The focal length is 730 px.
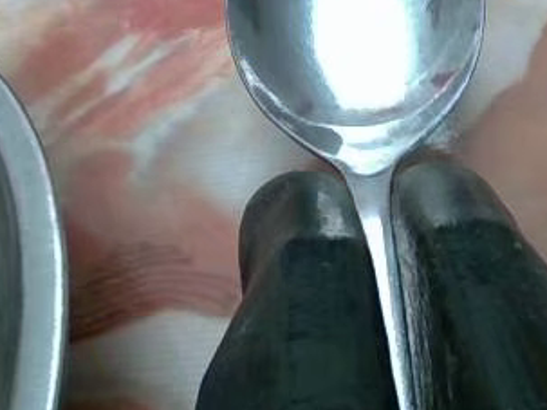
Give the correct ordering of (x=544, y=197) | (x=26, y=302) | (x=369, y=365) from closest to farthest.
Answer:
(x=369, y=365) < (x=26, y=302) < (x=544, y=197)

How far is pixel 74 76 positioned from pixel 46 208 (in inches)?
2.84

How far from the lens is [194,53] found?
0.16m

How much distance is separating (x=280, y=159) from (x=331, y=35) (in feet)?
0.08

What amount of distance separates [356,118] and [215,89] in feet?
0.12

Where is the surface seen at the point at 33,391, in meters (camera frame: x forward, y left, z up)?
(0.081, 0.027, -0.021)

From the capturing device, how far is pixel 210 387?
71mm

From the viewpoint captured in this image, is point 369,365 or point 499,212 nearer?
point 369,365

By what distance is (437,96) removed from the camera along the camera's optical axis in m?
0.13

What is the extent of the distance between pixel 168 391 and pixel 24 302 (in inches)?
1.27

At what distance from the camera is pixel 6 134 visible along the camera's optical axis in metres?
0.11

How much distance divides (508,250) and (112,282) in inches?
2.79

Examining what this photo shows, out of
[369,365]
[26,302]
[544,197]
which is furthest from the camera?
[544,197]

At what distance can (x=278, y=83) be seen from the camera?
5.06 inches

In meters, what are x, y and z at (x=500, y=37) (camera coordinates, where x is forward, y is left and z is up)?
(0.143, -0.045, 0.033)

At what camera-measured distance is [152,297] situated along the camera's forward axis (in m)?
0.12

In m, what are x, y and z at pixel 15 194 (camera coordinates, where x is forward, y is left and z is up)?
(0.101, 0.036, 0.001)

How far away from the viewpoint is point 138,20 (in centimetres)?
17.3

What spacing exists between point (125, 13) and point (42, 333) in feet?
0.36

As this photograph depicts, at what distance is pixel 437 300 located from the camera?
0.232 feet

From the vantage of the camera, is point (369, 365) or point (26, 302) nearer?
point (369, 365)

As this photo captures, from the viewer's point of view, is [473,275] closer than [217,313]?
Yes

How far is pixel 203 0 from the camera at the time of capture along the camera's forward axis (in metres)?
0.17
